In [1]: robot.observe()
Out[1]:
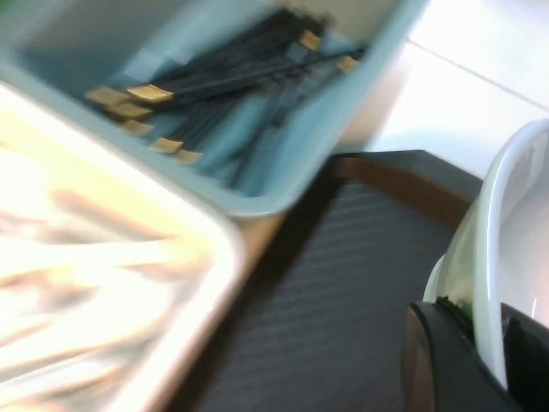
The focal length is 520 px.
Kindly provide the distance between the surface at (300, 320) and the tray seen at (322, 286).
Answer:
It comes to 33 mm.
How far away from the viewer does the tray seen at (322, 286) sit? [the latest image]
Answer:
I'd estimate 403 mm.
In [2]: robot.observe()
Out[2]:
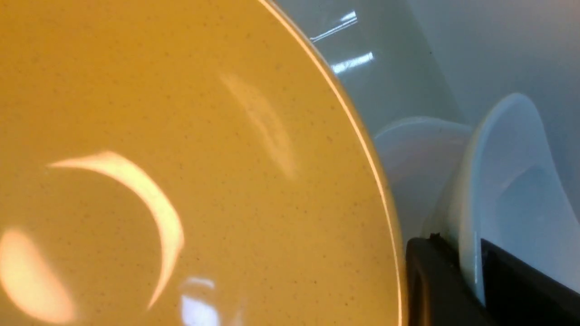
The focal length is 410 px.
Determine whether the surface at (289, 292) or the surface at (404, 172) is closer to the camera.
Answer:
Should be the surface at (289, 292).
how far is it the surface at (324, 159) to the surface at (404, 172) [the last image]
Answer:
Best guess: 137 mm.
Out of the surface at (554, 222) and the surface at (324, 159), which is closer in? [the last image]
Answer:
Going with the surface at (324, 159).
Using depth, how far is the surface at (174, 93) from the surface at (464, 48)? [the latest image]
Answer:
It comes to 184 mm.
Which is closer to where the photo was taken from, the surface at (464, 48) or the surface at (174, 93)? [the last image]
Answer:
The surface at (174, 93) is closer to the camera.
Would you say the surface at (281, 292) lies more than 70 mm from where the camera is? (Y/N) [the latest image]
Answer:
Y
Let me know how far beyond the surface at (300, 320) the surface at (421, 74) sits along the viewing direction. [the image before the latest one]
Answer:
Close to 145 mm.
